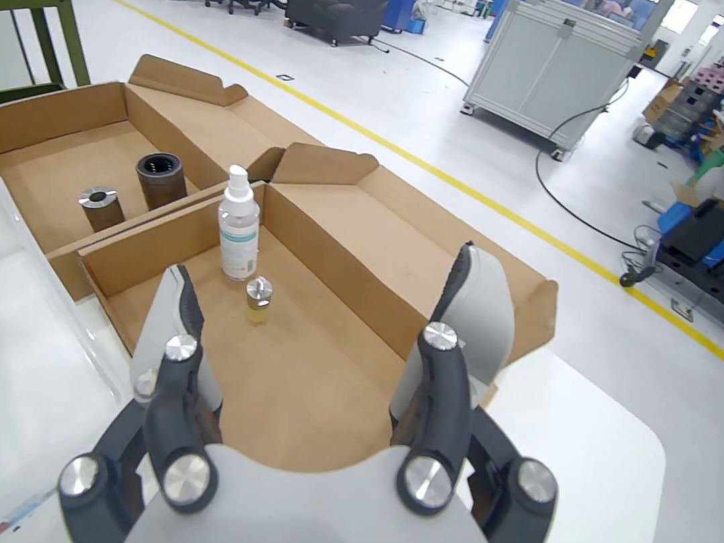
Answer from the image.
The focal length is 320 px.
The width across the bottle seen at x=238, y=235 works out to 3.9 cm.
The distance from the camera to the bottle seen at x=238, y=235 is 31.8 cm.
